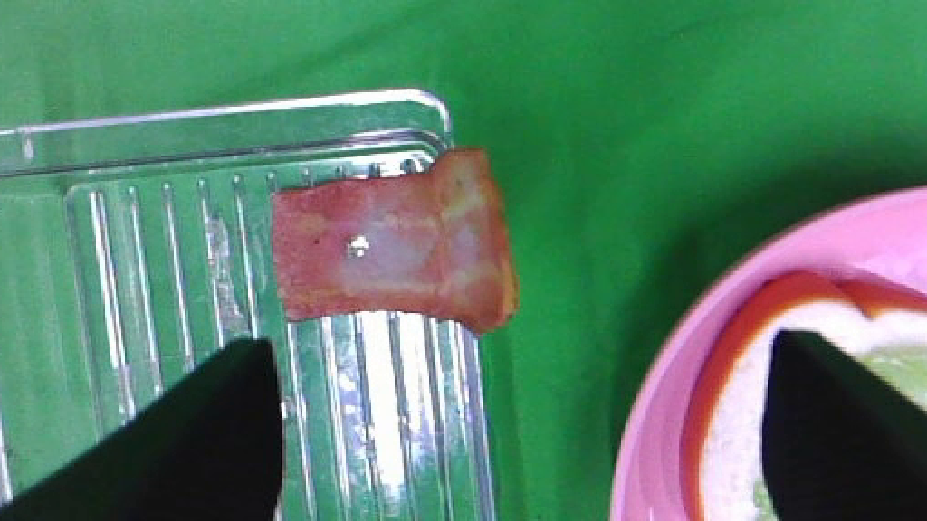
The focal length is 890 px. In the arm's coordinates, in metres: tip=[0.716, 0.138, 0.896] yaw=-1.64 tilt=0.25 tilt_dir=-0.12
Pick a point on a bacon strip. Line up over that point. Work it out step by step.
Bacon strip: at (401, 243)
Where the gripper would land: (506, 260)
Gap right in the image ≈ -0.031 m
Gap up in the image ≈ -0.012 m
Image right, in the arm's axes = (cos(yaw), sin(yaw)) = (cos(-1.64), sin(-1.64)) = (-0.069, -0.998)
Image up, in the arm's axes = (-sin(yaw), cos(yaw)) = (0.998, -0.069)
Move = gap right · image right + gap up · image up = -0.031 · (-0.069, -0.998) + (-0.012) · (0.998, -0.069) = (-0.010, 0.032) m
Goal = tip + move = (0.716, 0.138) + (-0.010, 0.032) = (0.706, 0.170) m
Length of the move = √((-0.010)² + 0.032²) = 0.034 m
Lined up to begin with (within 0.02 m)? 0.034 ≥ 0.02, so no
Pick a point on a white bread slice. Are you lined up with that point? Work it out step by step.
White bread slice: at (862, 315)
Where the gripper would land: (506, 260)
Gap right in the image ≈ 0.107 m
Gap up in the image ≈ -0.027 m
Image right, in the arm's axes = (cos(yaw), sin(yaw)) = (cos(-1.64), sin(-1.64)) = (-0.069, -0.998)
Image up, in the arm's axes = (-sin(yaw), cos(yaw)) = (0.998, -0.069)
Move = gap right · image right + gap up · image up = 0.107 · (-0.069, -0.998) + (-0.027) · (0.998, -0.069) = (-0.034, -0.105) m
Goal = tip + move = (0.716, 0.138) + (-0.034, -0.105) = (0.682, 0.033) m
Length of the move = √((-0.034)² + (-0.105)²) = 0.110 m
Lined up (within 0.02 m)? 0.110 ≥ 0.02, so no
